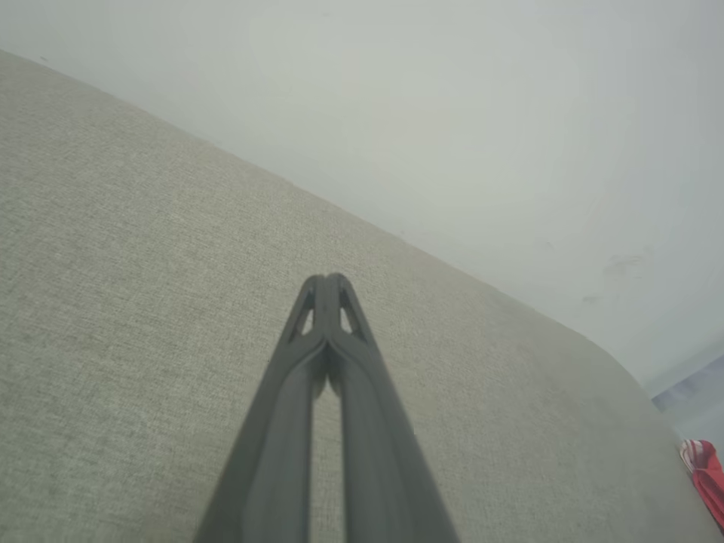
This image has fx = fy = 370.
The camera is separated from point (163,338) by 0.203 m.
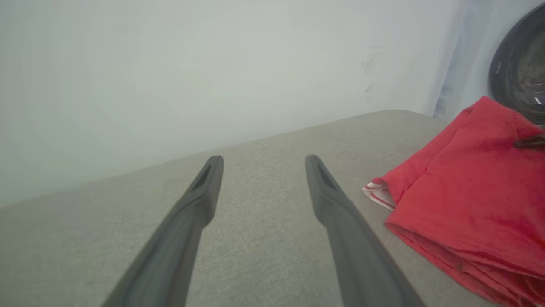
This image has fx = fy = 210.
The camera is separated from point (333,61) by 0.682 m.
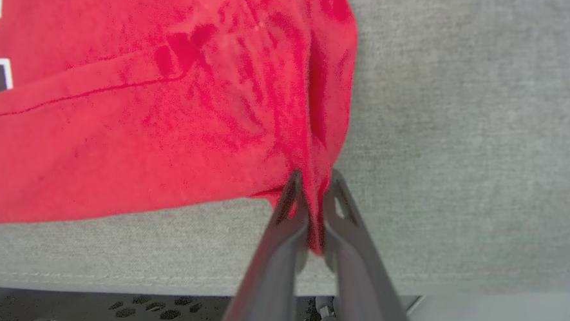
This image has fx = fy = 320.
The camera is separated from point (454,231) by 0.123 m.
